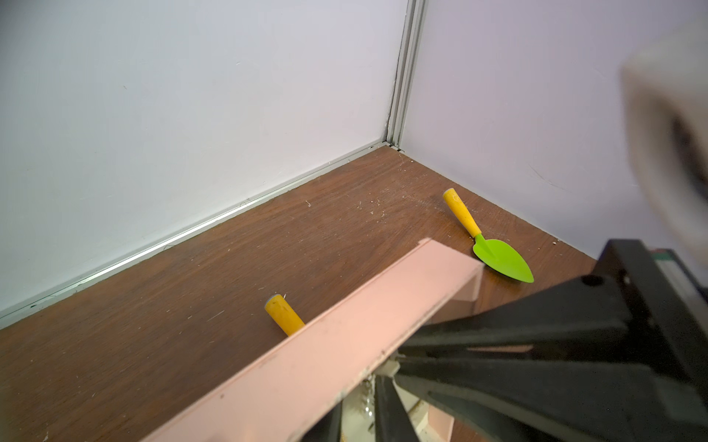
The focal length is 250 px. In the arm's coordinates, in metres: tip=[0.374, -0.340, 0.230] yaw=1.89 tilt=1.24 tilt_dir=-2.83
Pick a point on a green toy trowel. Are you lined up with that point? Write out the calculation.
Green toy trowel: at (495, 252)
Spot straight below the gripper: (354, 377)
Gap right in the picture ≈ 0.247 m
Gap up in the picture ≈ 0.248 m
Picture right, in the arm's axes = (cos(yaw), sin(yaw)) = (cos(1.89), sin(1.89)) = (-0.314, 0.949)
Picture up, in the arm's axes = (-sin(yaw), cos(yaw)) = (-0.949, -0.314)
Move = gap right × picture right + gap up × picture up = 0.247 × (-0.314, 0.949) + 0.248 × (-0.949, -0.314) = (-0.313, 0.157) m
New position = tip + move = (0.374, -0.340) + (-0.313, 0.157) = (0.061, -0.183) m
Length of the move = √((-0.313)² + 0.157²) = 0.350 m
Lined up (within 0.02 m)? 0.350 ≥ 0.02, so no
